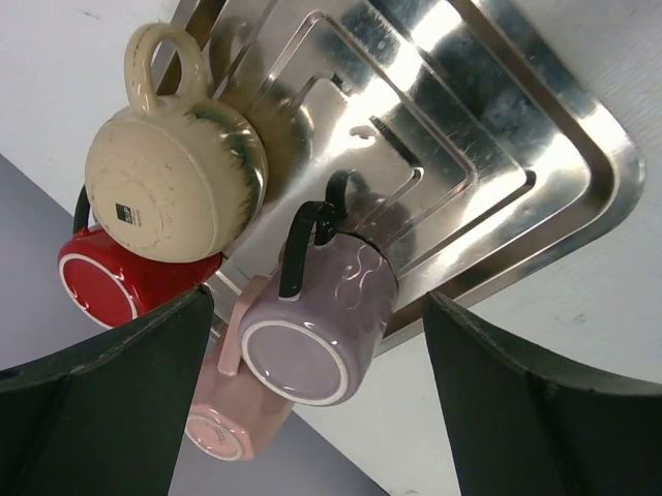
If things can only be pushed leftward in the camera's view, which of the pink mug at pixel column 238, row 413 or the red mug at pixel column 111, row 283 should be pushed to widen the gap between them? the red mug
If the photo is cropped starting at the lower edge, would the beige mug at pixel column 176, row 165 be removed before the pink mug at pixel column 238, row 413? no
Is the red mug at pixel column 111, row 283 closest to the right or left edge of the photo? left
